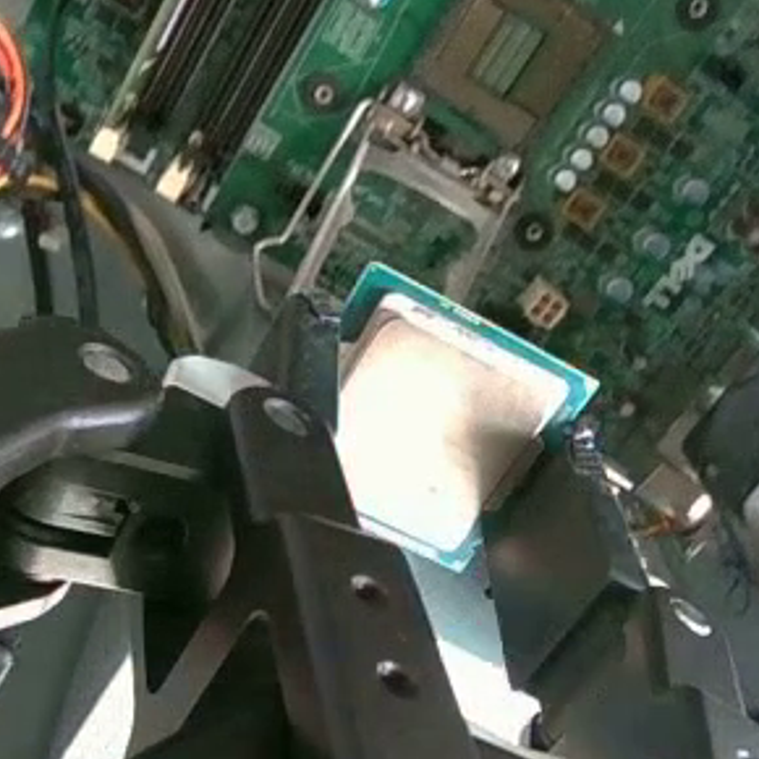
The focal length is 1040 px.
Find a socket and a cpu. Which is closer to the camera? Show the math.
Socket: at (509, 37), depth ≈ 28.6 cm
Cpu: at (443, 430), depth ≈ 15.0 cm
Comparison: 15.0 < 28.6
Closer to the camera: cpu
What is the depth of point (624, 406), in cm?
33.7
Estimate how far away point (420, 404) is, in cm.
14.8
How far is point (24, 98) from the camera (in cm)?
27.0
